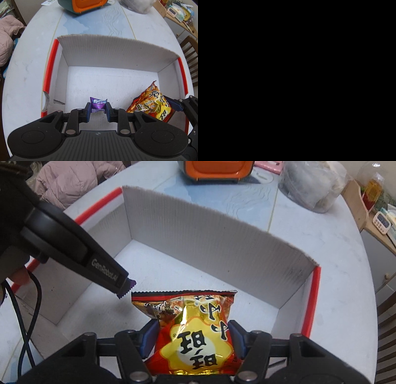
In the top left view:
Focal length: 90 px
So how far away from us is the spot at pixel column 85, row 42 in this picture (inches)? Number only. 6.0
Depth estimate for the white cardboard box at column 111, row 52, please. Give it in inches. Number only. 7.1
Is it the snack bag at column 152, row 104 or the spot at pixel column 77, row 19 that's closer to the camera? snack bag at column 152, row 104
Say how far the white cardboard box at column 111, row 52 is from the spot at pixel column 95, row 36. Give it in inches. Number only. 2.0
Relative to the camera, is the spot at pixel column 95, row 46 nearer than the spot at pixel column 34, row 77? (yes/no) yes
